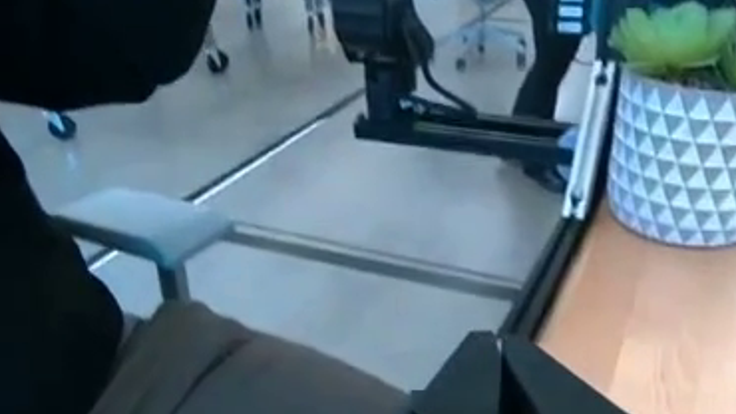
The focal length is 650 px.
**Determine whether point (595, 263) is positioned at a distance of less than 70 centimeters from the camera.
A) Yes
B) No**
A)

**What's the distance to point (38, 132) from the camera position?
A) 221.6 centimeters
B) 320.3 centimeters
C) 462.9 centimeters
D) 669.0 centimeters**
B)

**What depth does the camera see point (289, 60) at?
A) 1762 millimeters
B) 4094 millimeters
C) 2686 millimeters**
B)

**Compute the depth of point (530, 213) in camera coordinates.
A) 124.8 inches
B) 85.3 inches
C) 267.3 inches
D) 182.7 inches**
B)

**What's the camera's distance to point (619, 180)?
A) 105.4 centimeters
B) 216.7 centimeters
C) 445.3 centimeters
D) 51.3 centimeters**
D)

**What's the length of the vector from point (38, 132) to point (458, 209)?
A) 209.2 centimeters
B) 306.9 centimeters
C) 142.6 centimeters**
A)

